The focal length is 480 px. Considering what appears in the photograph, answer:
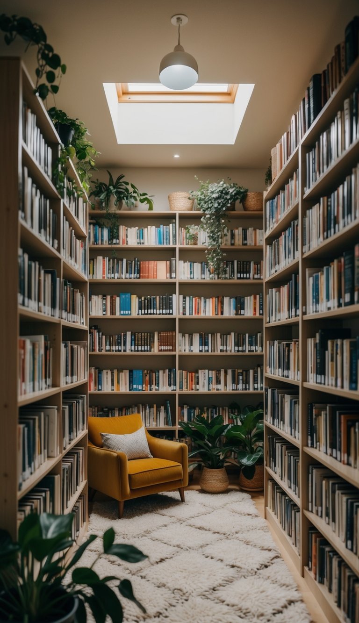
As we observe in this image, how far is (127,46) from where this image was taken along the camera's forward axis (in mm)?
2896

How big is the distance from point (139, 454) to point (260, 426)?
113 centimetres

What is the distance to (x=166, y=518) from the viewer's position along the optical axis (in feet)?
12.3

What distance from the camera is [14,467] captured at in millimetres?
1853

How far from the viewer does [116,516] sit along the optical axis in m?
3.81

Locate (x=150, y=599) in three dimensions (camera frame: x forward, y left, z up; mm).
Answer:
(2553, 151, -1517)

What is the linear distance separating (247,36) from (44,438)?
250 centimetres

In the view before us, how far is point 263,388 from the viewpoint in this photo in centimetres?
441

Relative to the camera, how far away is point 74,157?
398cm

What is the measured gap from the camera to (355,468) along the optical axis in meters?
2.10

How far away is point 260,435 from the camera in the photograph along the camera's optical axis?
4535mm

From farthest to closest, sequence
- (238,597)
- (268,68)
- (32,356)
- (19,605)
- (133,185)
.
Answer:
1. (133,185)
2. (268,68)
3. (238,597)
4. (32,356)
5. (19,605)

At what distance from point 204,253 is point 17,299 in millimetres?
3417

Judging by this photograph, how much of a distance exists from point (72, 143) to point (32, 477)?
214cm

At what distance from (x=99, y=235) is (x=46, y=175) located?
2409 millimetres

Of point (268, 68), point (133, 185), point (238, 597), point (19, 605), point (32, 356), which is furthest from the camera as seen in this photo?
point (133, 185)

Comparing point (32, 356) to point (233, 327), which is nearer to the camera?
point (32, 356)

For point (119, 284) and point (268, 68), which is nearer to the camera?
point (268, 68)

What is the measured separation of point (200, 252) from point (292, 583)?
129 inches

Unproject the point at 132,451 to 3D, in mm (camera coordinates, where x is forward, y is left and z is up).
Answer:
(4160, 407, -1200)

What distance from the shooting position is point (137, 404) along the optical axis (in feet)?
16.1

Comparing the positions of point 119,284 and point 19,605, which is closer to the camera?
point 19,605

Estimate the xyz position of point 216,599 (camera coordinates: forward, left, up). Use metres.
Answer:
(2.57, -0.19, -1.53)
